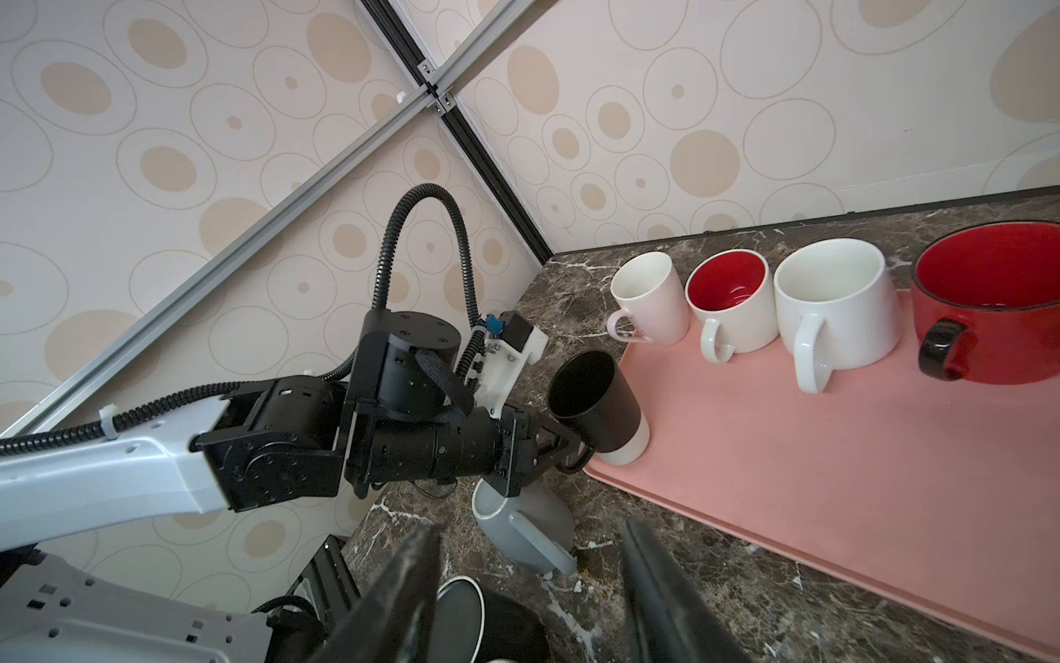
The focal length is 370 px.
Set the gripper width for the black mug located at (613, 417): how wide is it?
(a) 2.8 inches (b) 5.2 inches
(a) 2.8 inches
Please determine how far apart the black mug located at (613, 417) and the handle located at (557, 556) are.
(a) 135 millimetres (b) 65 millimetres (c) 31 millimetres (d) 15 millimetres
(a) 135 millimetres
